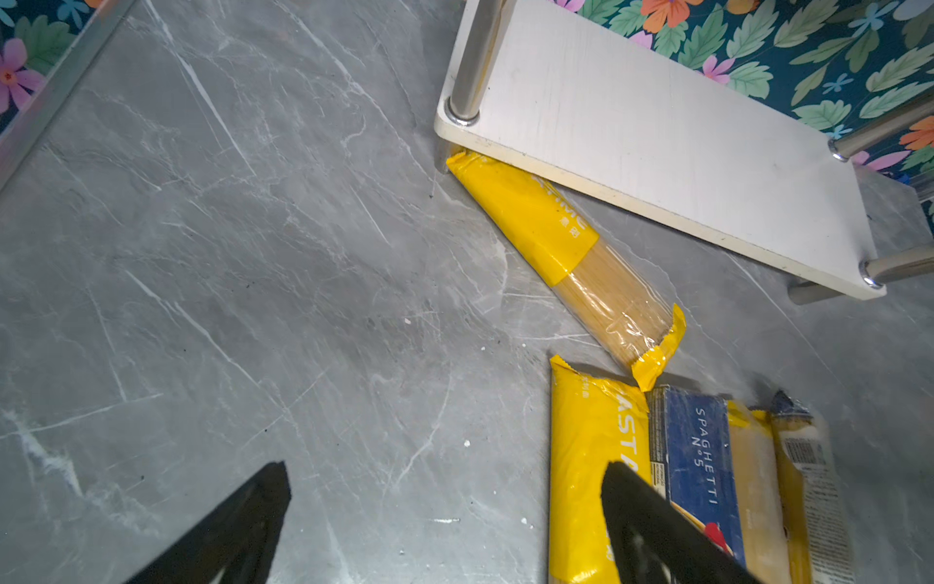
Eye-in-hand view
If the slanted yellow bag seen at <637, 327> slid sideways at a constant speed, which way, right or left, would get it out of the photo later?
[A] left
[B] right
A
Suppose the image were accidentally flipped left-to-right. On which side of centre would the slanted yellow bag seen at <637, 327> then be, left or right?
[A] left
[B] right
A
